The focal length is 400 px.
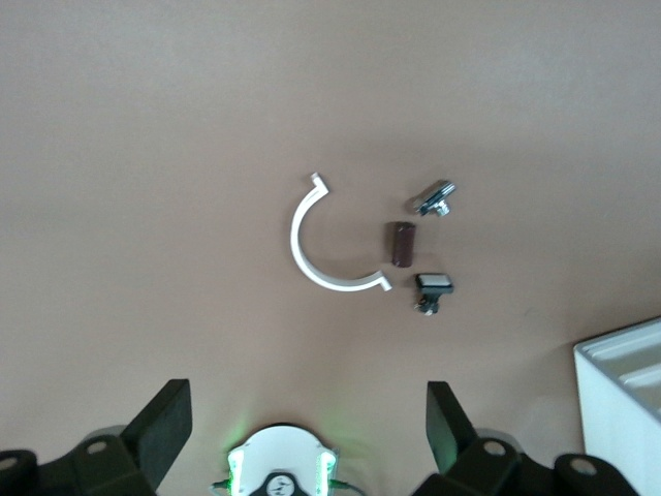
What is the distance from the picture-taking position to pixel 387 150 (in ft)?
1.76

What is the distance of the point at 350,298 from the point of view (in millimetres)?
617

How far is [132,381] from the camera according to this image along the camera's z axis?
25.54 inches

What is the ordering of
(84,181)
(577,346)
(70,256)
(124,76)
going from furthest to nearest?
(577,346), (70,256), (84,181), (124,76)

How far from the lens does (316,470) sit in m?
0.68

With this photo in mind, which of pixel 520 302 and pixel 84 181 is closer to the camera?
pixel 84 181

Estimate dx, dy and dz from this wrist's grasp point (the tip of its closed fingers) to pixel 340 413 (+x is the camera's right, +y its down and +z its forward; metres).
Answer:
(0.022, 0.222, 0.539)

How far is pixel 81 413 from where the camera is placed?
26.21 inches

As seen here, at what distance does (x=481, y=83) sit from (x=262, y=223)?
1.129 feet

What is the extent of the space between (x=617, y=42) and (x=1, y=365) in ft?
3.25

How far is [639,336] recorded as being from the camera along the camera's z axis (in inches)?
25.72

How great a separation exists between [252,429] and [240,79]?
0.57 meters

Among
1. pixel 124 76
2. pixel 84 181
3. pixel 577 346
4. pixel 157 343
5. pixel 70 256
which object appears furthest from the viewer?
pixel 577 346

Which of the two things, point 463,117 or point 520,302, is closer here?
point 463,117

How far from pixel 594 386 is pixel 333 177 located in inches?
20.99

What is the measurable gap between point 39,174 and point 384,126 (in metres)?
0.46

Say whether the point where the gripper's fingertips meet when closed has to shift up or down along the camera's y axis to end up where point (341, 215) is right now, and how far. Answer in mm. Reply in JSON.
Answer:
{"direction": "up", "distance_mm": 114}

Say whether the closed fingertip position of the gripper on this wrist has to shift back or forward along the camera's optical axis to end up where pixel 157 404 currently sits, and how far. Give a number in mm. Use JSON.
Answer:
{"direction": "back", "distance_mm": 34}

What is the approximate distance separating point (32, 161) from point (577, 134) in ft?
2.38

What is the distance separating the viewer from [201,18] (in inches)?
18.25

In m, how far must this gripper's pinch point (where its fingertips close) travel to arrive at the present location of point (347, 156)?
0.42

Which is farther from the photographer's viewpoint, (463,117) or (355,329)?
(355,329)

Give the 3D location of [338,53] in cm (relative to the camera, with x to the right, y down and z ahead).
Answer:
(0.5, -24.4, 48.8)

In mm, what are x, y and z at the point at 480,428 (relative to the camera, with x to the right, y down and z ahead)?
(274, 327, 740)

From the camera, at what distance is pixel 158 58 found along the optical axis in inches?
18.74

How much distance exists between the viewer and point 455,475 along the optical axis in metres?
0.09

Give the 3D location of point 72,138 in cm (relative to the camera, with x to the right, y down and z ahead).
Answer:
(-33.1, -14.4, 50.3)
